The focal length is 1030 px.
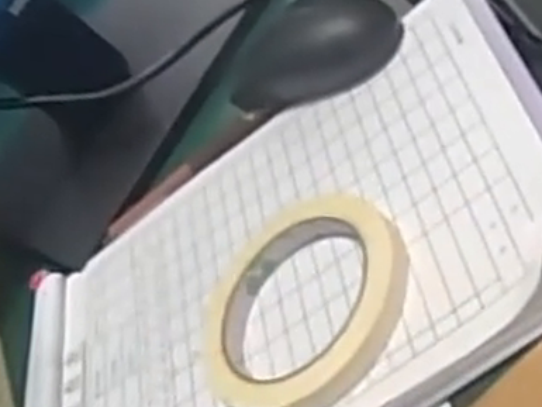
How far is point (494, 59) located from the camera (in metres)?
0.46

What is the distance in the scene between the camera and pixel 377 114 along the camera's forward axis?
1.622ft

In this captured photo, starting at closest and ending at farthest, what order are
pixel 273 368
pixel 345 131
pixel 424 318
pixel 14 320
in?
1. pixel 424 318
2. pixel 273 368
3. pixel 345 131
4. pixel 14 320

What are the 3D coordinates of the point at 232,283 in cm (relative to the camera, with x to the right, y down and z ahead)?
(-1.7, 3.7, 48.0)

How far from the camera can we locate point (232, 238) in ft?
1.71

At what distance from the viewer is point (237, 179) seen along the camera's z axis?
1.794 ft

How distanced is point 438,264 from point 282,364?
0.08 meters

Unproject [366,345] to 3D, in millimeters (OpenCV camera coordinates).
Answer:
(38, 56, 407)

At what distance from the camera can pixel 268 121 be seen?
55.8 centimetres

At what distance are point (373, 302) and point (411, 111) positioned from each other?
0.347 feet

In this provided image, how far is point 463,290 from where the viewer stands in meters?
0.40

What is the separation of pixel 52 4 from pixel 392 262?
35.8cm

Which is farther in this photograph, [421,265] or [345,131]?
[345,131]

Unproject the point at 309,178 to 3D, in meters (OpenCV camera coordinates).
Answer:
(0.019, -0.012, 0.503)

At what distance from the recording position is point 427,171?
1.471 feet

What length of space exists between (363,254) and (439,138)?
2.52 inches

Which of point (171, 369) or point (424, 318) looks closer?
point (424, 318)

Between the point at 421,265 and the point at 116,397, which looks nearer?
the point at 421,265

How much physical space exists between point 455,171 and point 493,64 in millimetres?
56

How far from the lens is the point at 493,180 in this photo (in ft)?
1.37

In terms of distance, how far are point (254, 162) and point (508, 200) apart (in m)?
0.18

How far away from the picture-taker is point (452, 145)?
0.45 metres

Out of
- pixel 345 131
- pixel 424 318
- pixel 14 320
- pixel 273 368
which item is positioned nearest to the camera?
pixel 424 318
